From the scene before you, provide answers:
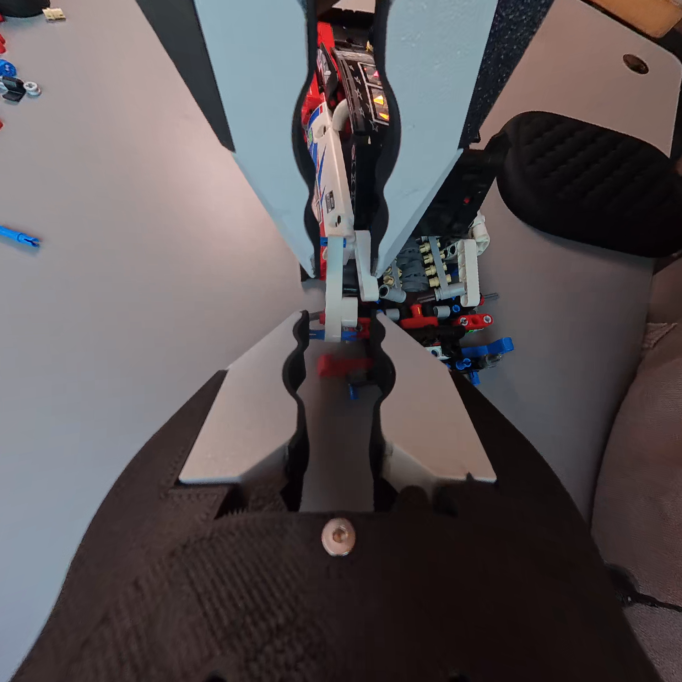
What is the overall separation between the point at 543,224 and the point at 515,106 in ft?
0.486

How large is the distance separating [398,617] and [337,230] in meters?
0.143

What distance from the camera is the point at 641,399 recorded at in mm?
179

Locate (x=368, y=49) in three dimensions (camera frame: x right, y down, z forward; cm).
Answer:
(1.7, -17.3, 16.9)

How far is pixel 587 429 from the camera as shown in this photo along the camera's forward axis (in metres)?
0.192

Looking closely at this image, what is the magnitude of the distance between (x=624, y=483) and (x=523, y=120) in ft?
0.949

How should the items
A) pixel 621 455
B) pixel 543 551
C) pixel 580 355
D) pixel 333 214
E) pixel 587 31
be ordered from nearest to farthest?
1. pixel 543 551
2. pixel 333 214
3. pixel 621 455
4. pixel 580 355
5. pixel 587 31

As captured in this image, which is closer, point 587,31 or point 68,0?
point 68,0

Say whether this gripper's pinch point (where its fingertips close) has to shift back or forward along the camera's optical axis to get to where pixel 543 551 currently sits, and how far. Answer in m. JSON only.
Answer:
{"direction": "back", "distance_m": 0.101}

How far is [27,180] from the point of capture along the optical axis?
0.175m

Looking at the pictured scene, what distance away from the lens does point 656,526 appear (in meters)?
0.139

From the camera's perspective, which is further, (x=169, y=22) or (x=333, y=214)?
(x=333, y=214)

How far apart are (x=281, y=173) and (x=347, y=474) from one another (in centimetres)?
14.6

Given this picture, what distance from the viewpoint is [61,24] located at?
0.708 feet

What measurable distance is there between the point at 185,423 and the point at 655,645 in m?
0.218

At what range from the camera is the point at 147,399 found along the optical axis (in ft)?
0.497

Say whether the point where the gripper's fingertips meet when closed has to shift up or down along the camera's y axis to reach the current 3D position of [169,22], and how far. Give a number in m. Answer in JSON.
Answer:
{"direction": "up", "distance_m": 0.060}

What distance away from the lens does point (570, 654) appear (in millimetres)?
39

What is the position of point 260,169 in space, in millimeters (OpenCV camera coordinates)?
(-26, -56, 94)

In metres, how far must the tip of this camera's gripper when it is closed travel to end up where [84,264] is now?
0.153

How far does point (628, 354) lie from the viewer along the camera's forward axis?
217 millimetres

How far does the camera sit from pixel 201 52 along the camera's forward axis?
0.071 meters

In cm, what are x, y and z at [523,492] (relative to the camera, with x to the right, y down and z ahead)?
(3.9, 3.2, 6.1)

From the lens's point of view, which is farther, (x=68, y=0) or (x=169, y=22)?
(x=68, y=0)

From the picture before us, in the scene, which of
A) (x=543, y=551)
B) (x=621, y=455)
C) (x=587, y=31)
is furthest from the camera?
(x=587, y=31)

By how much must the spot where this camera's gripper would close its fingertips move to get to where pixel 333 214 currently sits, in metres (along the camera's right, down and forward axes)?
(-0.004, -0.051, -0.005)

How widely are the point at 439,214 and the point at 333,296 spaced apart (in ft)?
0.227
